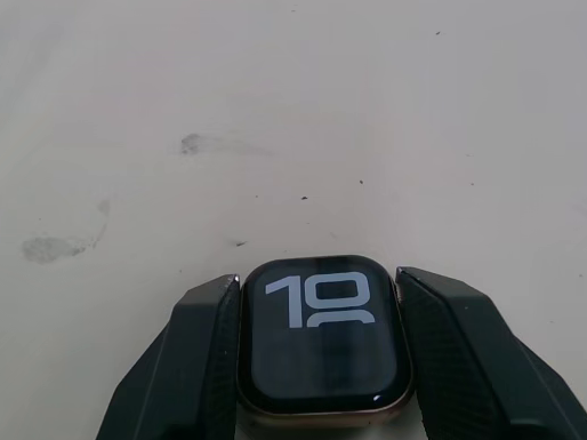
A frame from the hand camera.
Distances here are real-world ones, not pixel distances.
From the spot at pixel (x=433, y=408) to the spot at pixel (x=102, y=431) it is 5.5 centimetres.
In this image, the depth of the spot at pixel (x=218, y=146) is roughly 14.3 centimetres.
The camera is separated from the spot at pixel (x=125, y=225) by 12.6 centimetres.
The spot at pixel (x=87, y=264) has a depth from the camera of 11.9 centimetres.
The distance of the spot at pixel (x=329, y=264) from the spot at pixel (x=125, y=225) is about 6.2 centimetres.
